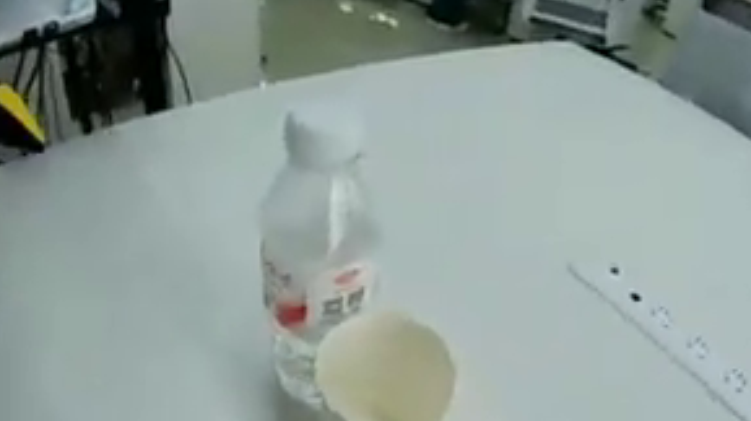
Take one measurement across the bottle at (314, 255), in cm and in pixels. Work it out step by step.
Actual span ≈ 5.3 cm
Edges: (263, 255), (375, 255)
Span in the image = 375 - 263 = 112 px
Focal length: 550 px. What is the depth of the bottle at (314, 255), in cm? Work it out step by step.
Depth = focal length * actual span / span in the image = 550 * 5.3 / 112 = 26.0 cm
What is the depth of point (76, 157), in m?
0.551
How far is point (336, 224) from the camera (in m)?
0.244
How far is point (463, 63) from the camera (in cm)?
78.4
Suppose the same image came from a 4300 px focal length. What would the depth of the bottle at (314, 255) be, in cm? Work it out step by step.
Depth = focal length * actual span / span in the image = 4300 * 5.3 / 112 = 203.5 cm
